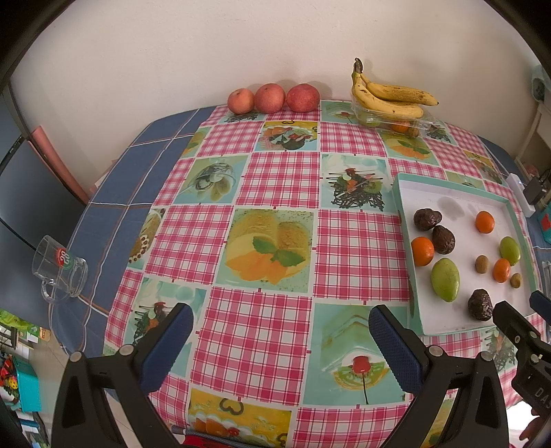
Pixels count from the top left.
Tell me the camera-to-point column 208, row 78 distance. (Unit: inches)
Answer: about 17.2 inches
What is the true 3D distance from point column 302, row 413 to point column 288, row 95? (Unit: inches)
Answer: about 22.1 inches
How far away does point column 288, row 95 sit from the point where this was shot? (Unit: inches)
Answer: about 15.8 inches
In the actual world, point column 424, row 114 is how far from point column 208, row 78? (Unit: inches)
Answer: about 22.1 inches
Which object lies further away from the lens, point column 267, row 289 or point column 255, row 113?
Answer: point column 255, row 113
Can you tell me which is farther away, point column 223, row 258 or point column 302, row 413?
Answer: point column 223, row 258
